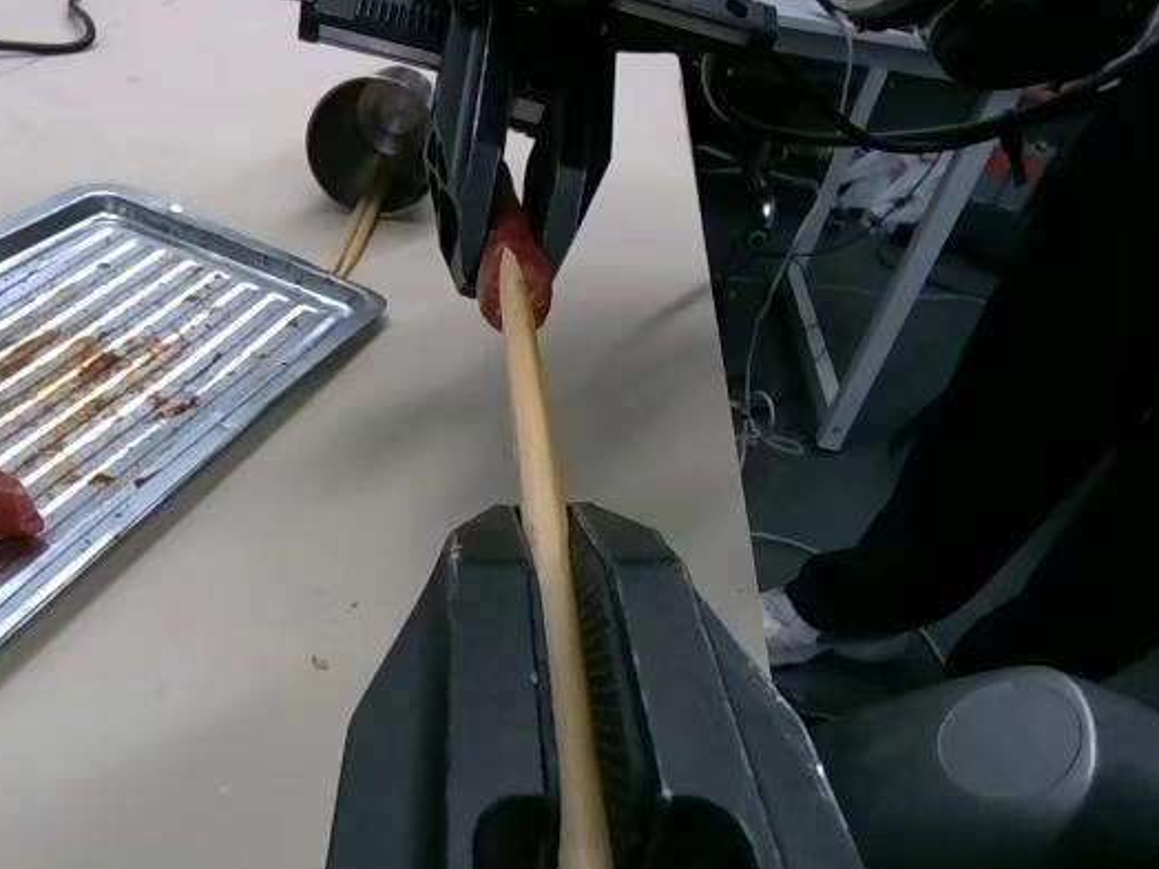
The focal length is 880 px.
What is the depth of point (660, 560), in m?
0.078
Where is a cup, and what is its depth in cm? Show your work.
Pixel: (366, 140)
Opposite edges: (365, 196), (370, 75)
Size in the image = √((370 - 365)² + (196 - 75)²) = 121 px
Physical size ≈ 5.0 cm
Depth = focal length · physical size / size in the image = 880 · 5.0 / 121 = 36.4 cm
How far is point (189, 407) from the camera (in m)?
0.259
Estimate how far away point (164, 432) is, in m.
0.249
